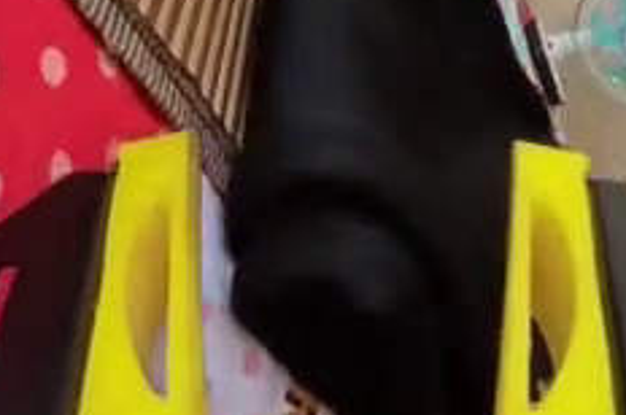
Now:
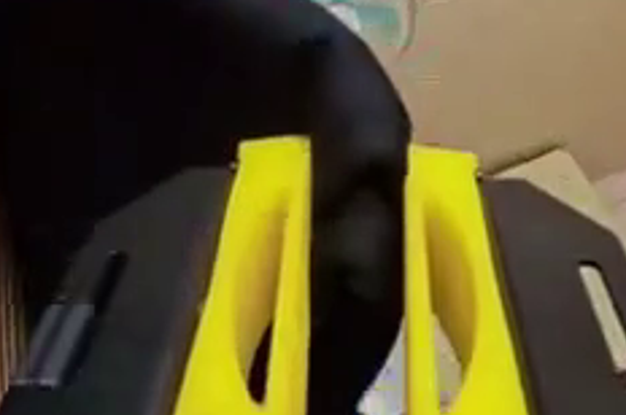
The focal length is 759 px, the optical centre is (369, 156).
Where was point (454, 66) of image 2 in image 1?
out of view
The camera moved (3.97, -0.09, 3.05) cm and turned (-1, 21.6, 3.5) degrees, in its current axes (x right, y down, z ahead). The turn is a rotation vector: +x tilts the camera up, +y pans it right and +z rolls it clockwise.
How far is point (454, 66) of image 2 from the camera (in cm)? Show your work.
Same point in image 1: out of view, so can't triangulate
Depth ≈ 308.5 cm
